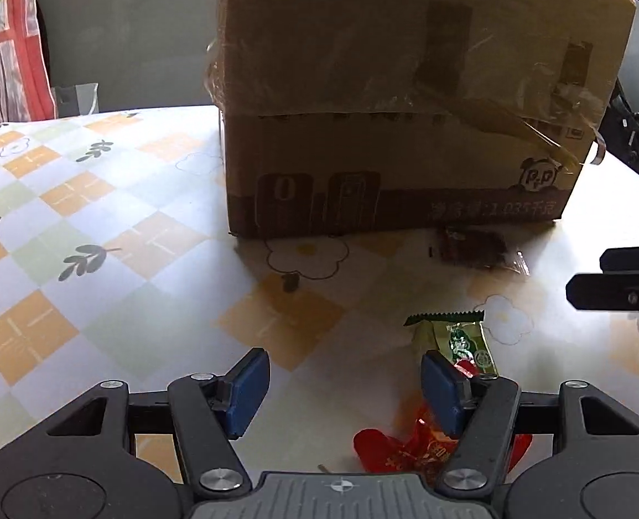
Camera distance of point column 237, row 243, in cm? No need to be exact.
28
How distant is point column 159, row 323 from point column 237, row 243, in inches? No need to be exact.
3
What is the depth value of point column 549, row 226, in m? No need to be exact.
0.33
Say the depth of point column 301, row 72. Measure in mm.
205
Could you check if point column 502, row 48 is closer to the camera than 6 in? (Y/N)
N
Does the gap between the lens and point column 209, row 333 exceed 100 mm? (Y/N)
Y
